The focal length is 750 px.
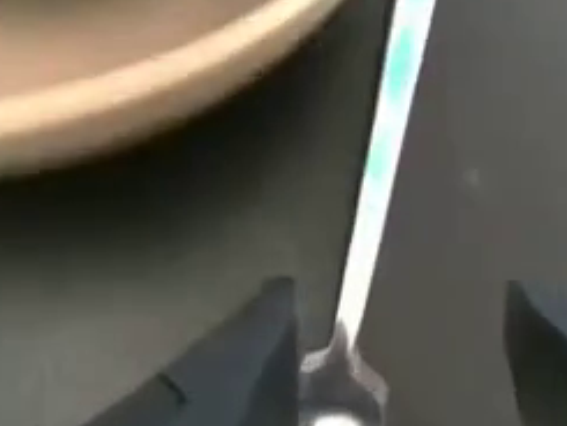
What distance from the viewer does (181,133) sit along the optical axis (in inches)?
7.15

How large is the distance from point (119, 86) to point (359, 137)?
0.246 ft

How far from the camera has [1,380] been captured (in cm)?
15.9

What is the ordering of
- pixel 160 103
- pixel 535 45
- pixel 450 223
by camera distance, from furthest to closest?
pixel 535 45 > pixel 450 223 > pixel 160 103

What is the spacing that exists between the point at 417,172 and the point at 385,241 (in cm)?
2.0

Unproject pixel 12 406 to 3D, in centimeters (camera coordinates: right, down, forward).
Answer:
(-5.4, 3.9, 15.7)

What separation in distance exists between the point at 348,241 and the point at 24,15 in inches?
3.81

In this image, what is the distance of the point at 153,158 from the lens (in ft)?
0.587

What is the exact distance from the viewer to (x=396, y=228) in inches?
6.90

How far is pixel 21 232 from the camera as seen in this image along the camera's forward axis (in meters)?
0.170

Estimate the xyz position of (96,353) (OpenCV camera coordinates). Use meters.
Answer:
(-0.039, 0.029, 0.162)

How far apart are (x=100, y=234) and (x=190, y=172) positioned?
0.98 inches

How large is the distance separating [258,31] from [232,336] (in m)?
0.065

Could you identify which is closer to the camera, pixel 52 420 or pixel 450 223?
pixel 52 420

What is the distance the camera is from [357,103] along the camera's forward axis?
18.7 centimetres

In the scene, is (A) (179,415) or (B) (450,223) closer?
(A) (179,415)

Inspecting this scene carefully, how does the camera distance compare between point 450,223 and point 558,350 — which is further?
point 450,223

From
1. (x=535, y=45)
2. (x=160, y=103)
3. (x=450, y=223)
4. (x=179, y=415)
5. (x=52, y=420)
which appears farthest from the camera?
(x=535, y=45)

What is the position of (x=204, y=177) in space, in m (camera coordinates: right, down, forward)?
(-0.018, -0.009, 0.178)

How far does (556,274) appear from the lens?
0.568 ft

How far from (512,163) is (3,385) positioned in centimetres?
12.6

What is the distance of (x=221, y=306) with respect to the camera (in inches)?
6.55

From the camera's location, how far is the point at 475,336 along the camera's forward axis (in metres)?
0.167
